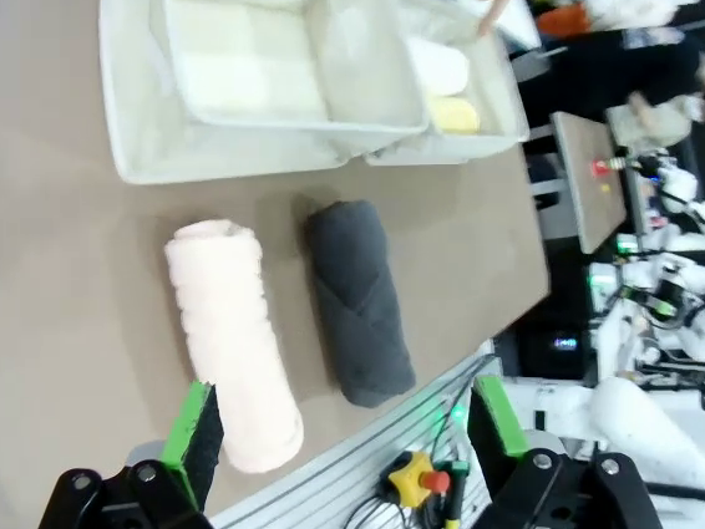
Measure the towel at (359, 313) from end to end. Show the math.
Physical size ≈ 21.1 cm
Edges: (337, 203), (379, 405)
Size in the image = √((379 - 337)² + (405 - 203)²) = 206 px
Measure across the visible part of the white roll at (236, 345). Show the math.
Physical size ≈ 7.1 cm
Edges: (190, 357), (274, 337)
Size in the image = √((274 - 190)² + (357 - 337)²) = 86 px
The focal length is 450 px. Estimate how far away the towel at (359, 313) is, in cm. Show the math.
Depth = focal length · physical size / size in the image = 450 · 21.1 / 206 = 46.1 cm
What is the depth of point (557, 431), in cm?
77.9
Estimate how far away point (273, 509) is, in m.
0.564
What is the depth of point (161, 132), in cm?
31.5
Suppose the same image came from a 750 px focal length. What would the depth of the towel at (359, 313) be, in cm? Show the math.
Depth = focal length · physical size / size in the image = 750 · 21.1 / 206 = 76.8 cm
